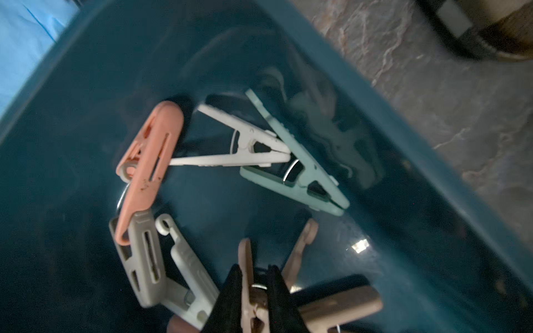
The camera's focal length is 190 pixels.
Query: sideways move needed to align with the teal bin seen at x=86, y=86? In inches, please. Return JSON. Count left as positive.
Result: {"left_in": 2.6}
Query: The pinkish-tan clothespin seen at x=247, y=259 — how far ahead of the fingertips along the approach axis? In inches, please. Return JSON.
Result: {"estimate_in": 0.5}
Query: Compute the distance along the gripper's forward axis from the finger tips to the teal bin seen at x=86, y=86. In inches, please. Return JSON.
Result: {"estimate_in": 0.5}
